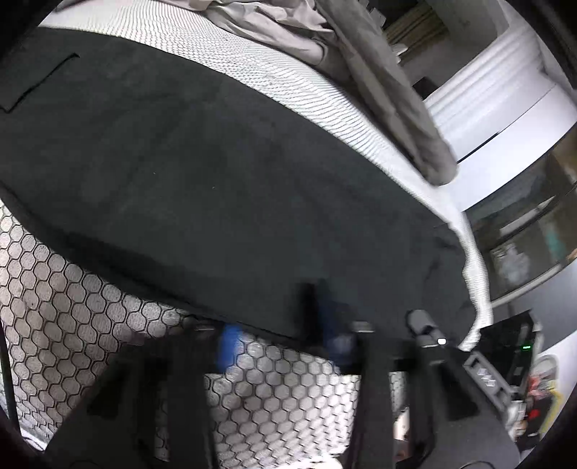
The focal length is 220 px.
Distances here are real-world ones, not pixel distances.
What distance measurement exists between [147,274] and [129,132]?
0.097m

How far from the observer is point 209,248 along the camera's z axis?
11.3 centimetres

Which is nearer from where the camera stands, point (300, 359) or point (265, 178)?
point (300, 359)

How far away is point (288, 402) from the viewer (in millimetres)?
103

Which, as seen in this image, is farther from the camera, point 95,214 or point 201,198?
point 201,198

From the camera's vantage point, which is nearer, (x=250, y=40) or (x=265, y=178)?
(x=265, y=178)

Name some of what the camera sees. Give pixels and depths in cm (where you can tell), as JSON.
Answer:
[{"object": "crumpled grey duvet", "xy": [379, 72], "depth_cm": 41.3}, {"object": "hex-quilted mattress", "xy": [90, 325]}]

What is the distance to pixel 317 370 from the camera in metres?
0.125

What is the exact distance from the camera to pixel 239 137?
16.8cm

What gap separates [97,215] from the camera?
83 millimetres

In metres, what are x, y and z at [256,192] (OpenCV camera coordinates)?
(-0.018, -0.027, 0.152)

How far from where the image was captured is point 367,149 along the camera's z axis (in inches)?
15.02

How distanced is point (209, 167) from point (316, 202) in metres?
0.090

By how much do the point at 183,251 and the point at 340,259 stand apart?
0.374 feet

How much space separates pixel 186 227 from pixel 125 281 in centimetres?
4.4

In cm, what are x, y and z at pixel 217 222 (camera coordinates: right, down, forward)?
(-3.7, -0.5, 12.4)

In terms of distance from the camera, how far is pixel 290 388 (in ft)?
0.357

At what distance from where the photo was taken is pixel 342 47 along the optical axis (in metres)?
0.426
